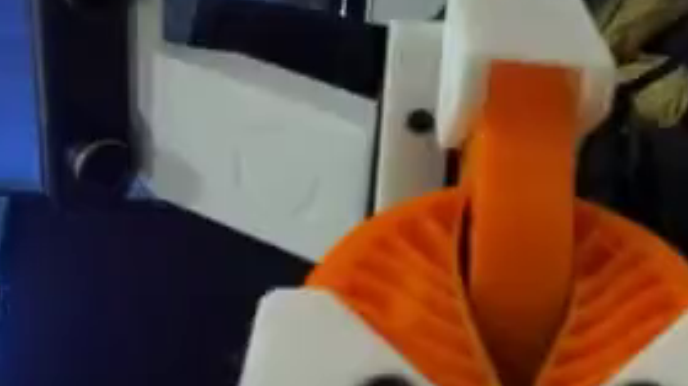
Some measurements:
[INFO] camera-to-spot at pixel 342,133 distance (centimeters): 28.5
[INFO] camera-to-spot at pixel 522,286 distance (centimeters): 16.4
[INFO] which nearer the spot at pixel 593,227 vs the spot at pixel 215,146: spot at pixel 593,227
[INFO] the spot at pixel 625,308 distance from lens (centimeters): 15.6
